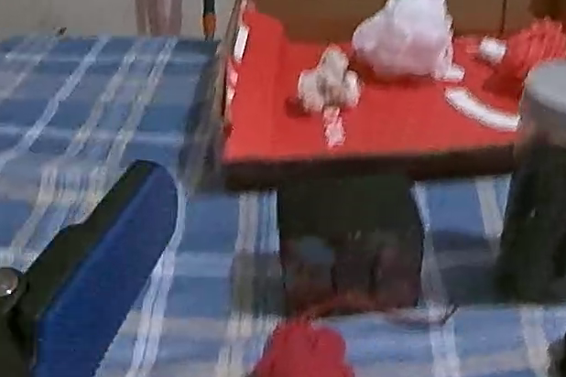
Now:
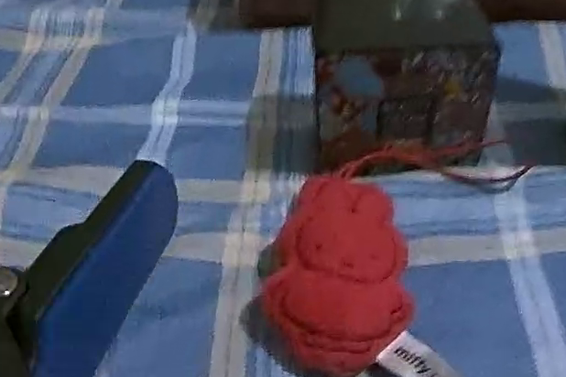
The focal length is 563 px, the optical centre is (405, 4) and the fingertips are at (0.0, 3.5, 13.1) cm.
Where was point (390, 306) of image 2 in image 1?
out of view
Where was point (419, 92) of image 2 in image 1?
[362, 260]
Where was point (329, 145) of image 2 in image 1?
[294, 296]
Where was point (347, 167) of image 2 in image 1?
[311, 311]
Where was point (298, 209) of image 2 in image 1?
[270, 348]
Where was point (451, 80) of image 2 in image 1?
[387, 251]
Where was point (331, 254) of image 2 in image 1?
out of view
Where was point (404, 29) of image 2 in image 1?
[347, 214]
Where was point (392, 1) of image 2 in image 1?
[340, 188]
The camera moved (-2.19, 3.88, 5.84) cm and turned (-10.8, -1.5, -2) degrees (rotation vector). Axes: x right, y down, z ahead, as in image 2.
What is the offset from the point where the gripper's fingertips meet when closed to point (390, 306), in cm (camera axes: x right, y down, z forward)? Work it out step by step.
Match in image 1: out of view, so can't triangulate
Depth by eye ~ 15.0 cm
Right of the camera ~ -0.5 cm
Down from the camera ~ 9.0 cm
From the fingertips = (right, down, depth) - fingertips = (-0.5, 9.0, 15.0) - (0.0, 3.5, 13.1) = (-0.5, 5.5, 1.9) cm
Would the fingertips close on that exact spot? no
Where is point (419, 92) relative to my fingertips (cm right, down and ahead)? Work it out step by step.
Match in image 1: (362, 260)
Lens distortion: too large to triangulate
Depth by eye ~ 20.7 cm
Right of the camera = (x - centre x) * depth / focal length = (419 - 405) * 20.7 / 563 = 0.5 cm
Down from the camera = (y - centre y) * depth / focal length = (92 - 4) * 20.7 / 563 = 3.2 cm
From the fingertips = (right, down, depth) - fingertips = (0.5, 3.2, 20.7) - (0.0, 3.5, 13.1) = (0.5, -0.3, 7.6) cm
Would the fingertips close on that exact spot? no
